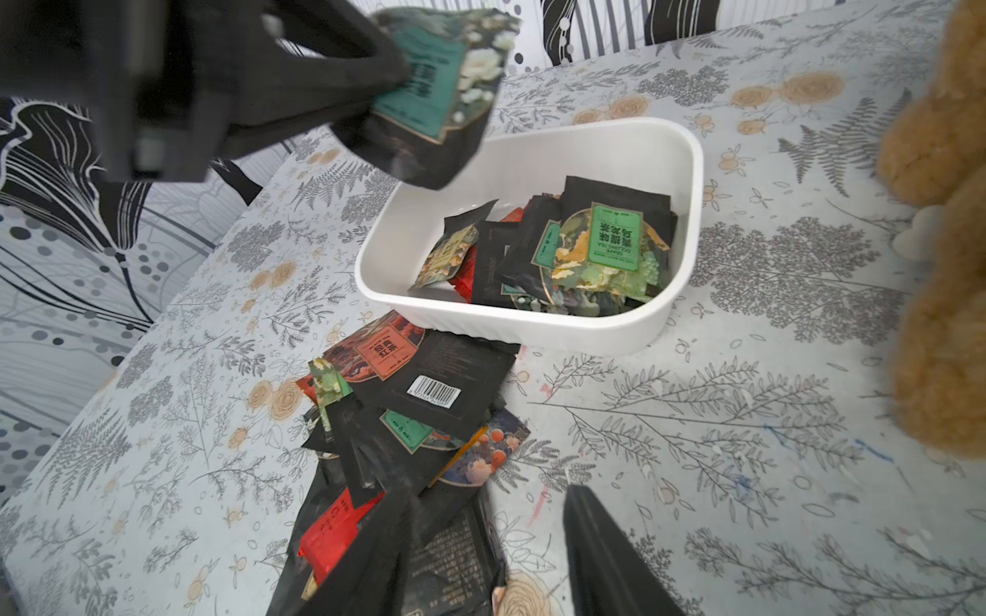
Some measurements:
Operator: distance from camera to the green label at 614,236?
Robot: 24.5 centimetres
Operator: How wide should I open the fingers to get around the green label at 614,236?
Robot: 3.6 centimetres
